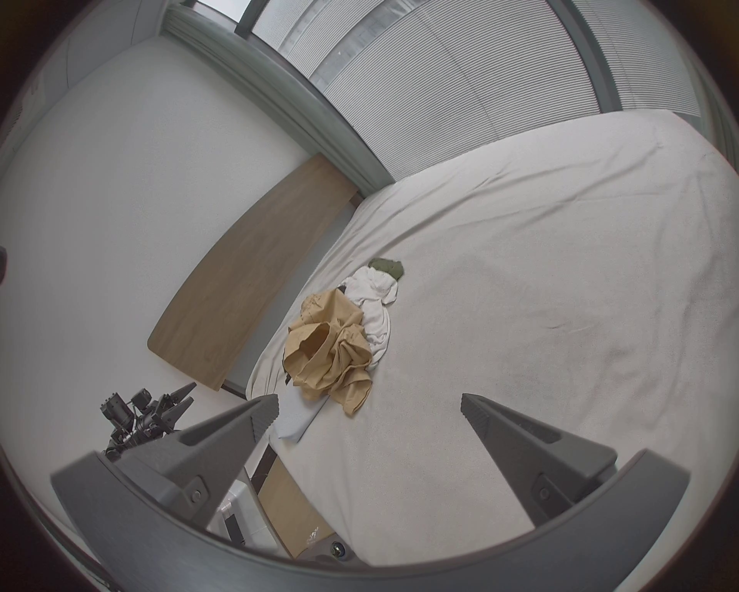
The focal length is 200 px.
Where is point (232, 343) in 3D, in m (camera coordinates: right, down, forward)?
(-0.629, 0.219, 0.798)

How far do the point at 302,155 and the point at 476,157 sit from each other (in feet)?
3.64

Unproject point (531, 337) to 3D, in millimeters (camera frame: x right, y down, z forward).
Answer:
(244, 62, 244)

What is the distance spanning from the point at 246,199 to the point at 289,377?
96.1 centimetres

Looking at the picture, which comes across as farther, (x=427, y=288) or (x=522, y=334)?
(x=427, y=288)

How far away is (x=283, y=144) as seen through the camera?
3.527 feet

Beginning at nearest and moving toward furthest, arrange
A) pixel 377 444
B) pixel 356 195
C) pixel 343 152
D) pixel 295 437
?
pixel 377 444
pixel 295 437
pixel 343 152
pixel 356 195

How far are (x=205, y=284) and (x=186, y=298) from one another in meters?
0.11

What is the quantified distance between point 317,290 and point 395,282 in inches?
17.45

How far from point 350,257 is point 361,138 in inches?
37.13

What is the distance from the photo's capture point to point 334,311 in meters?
0.56

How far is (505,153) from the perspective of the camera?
0.58 metres

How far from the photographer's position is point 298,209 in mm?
1063

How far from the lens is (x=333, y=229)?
1.28 metres

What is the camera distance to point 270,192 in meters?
0.96

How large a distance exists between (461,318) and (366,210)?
99.5 centimetres

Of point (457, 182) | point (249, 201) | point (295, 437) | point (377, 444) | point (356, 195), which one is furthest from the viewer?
point (356, 195)

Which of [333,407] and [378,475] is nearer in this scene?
[378,475]

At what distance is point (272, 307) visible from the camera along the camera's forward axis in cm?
96.8

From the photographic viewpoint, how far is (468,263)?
1.352 feet

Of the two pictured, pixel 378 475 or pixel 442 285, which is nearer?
pixel 378 475

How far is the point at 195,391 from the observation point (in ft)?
2.36

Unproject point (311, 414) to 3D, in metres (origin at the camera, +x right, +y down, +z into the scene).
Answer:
(-0.139, 0.285, 0.428)
